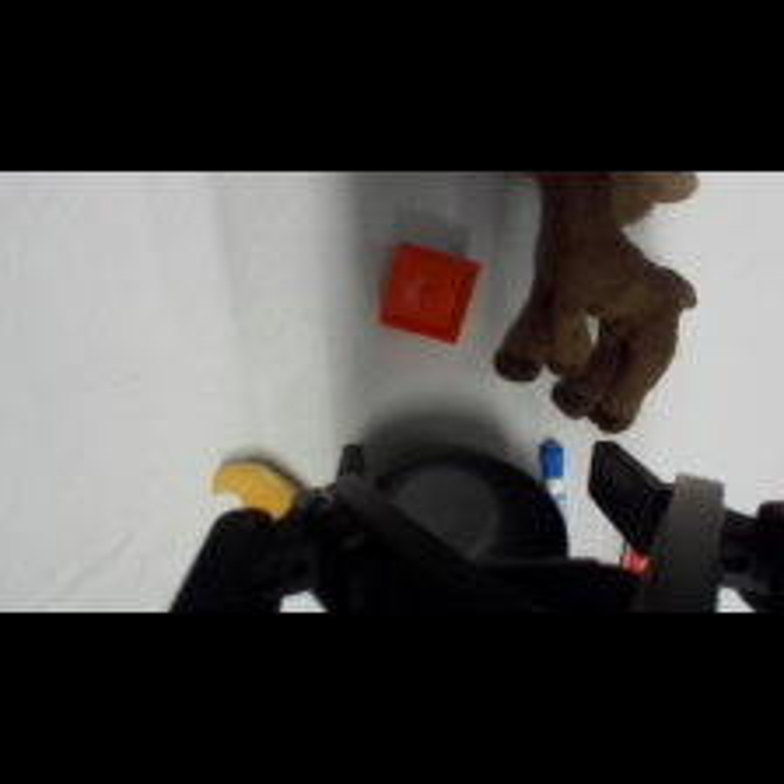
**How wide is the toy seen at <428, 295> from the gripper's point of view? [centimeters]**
roughly 5.4 centimeters

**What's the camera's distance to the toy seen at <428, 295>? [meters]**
roughly 0.285 meters

